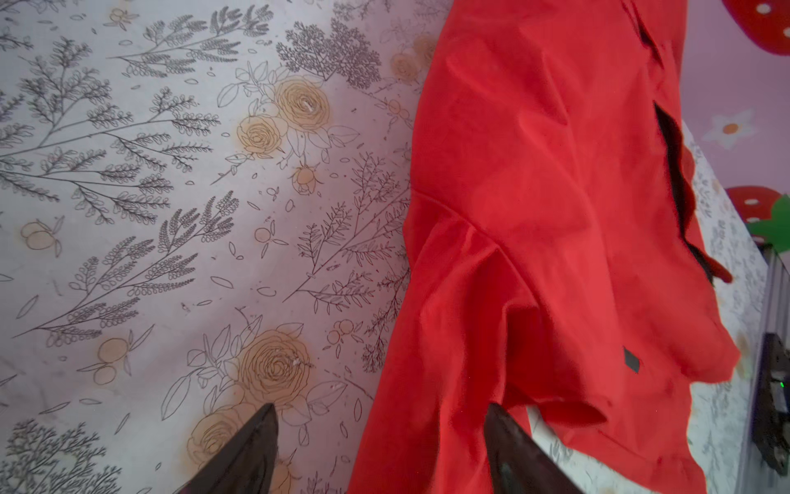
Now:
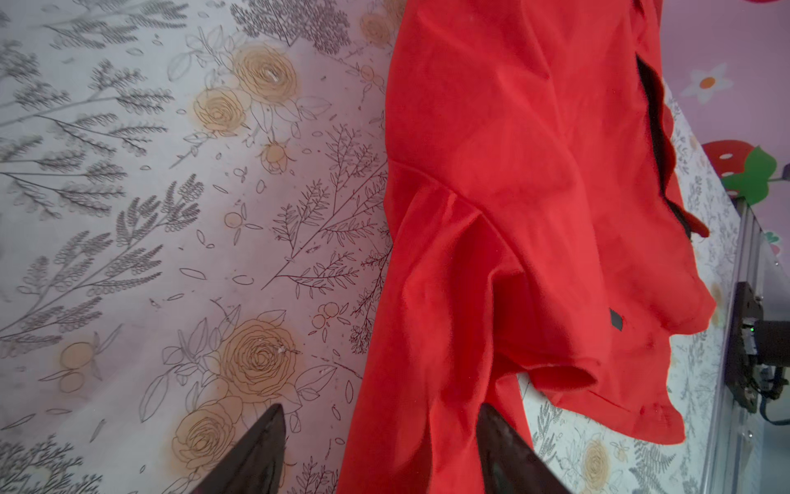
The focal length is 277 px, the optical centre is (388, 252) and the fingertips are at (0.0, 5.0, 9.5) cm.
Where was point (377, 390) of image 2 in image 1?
[389, 407]
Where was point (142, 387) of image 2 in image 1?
[166, 385]
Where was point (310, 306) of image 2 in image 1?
[326, 321]
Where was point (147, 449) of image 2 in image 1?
[165, 447]
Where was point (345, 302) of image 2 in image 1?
[360, 321]
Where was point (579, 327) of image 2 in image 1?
[590, 363]
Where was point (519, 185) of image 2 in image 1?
[536, 223]
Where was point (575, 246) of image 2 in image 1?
[589, 284]
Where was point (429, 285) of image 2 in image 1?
[445, 312]
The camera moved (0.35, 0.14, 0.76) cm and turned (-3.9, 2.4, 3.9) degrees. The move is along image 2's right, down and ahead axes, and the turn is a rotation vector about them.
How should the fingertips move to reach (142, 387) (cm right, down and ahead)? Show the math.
In image 1: (166, 385)
Lens distortion: small
Without the rotation = (166, 385) rotated by (3.9, -2.4, -3.9) degrees = (163, 382)
Parallax in x = 163 - 142 = 21 px
Pixels from centre = 163 - 388 = -225 px
Depth = (focal length × move right - pixels from centre × move ahead) / parallax = (277 × 0.35 - (-225) × 0.76) / 21 = (96.95 - (-171)) / 21 = 267.95 / 21 = 12.8 cm
Right of the camera ≈ -11.4 cm
Down from the camera ≈ 5.8 cm
From the fingertips = (right, down, depth) - fingertips = (-11.4, 5.8, 12.8) - (0.0, 5.0, 9.5) = (-11.4, 0.8, 3.3) cm
Would closing now pinch that exact spot? no
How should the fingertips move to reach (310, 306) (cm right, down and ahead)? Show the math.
In image 1: (326, 321)
Lens distortion: small
Without the rotation = (326, 321) rotated by (3.9, -2.4, -3.9) degrees = (319, 306)
Parallax in x = 319 - 310 = 9 px, too small to triangulate
Depth ≈ 16.7 cm
Right of the camera ≈ -4.7 cm
Down from the camera ≈ 3.0 cm
From the fingertips = (right, down, depth) - fingertips = (-4.7, 3.0, 16.7) - (0.0, 5.0, 9.5) = (-4.7, -2.0, 7.2) cm
Would closing now pinch that exact spot? no
